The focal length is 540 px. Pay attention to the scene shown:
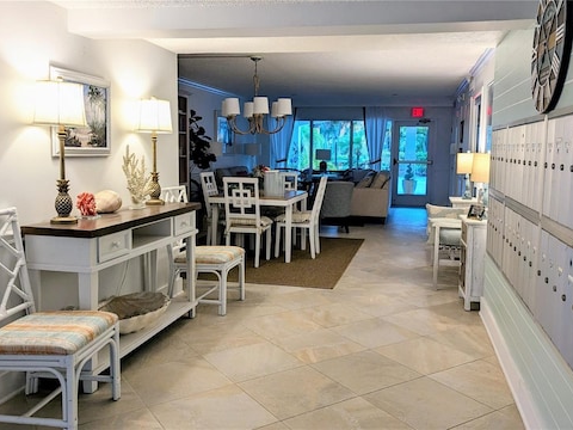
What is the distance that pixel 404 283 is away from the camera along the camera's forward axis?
5.16 meters

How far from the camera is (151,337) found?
3.45 metres

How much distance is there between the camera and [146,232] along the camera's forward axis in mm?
3703

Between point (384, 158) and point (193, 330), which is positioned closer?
point (193, 330)

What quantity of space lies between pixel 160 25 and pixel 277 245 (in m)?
3.50

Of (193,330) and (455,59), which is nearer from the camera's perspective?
(193,330)

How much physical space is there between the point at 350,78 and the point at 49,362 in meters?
6.60

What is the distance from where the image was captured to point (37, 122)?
2761 mm

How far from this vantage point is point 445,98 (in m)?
11.1

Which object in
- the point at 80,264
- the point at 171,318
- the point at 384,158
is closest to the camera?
the point at 80,264

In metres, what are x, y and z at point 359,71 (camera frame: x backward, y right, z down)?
(-7.23, 0.99, -1.93)

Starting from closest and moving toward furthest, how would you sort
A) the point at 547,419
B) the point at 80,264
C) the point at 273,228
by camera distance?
the point at 547,419 < the point at 80,264 < the point at 273,228

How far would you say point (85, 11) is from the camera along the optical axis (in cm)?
321

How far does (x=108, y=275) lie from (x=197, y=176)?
219 inches

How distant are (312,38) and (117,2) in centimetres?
143

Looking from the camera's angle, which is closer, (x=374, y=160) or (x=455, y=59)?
(x=455, y=59)

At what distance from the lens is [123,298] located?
362cm

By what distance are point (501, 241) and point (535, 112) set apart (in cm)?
92

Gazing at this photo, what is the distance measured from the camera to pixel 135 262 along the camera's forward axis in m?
4.10

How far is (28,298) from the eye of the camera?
105 inches

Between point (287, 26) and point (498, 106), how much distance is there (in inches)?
66.9

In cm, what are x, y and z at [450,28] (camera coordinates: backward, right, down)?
(-307, 94, -107)

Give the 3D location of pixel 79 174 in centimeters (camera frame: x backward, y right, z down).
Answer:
(-337, -127, -25)
